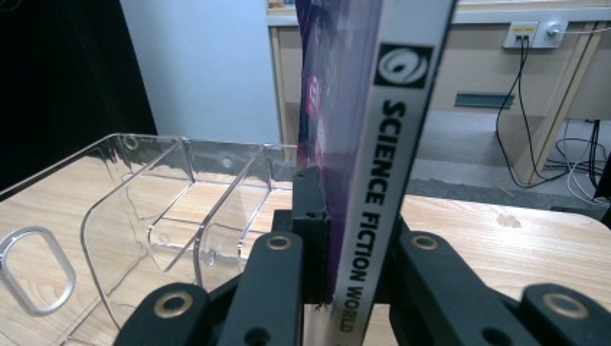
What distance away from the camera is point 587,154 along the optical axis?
1.467m

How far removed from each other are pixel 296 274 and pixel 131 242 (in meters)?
0.234

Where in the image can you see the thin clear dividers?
[216,209]

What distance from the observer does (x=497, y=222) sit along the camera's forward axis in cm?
37.1

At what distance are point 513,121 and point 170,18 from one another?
1698 millimetres

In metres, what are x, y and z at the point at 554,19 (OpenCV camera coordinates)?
(0.856, -0.527, 1.069)

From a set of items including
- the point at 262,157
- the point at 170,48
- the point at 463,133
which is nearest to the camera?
the point at 262,157

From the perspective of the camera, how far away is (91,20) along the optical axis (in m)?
1.387

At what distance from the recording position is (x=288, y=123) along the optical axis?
1.654 m

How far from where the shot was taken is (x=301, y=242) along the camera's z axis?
0.237ft

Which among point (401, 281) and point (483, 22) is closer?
point (401, 281)

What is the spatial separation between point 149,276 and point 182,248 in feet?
0.146

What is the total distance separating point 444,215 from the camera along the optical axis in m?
0.386

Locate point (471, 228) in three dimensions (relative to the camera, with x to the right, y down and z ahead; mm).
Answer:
(195, 65, 365)

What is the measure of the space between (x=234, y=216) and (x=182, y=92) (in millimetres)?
1680

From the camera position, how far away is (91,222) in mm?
196

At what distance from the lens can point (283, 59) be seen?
1456 millimetres

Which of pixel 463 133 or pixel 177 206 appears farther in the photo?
pixel 463 133
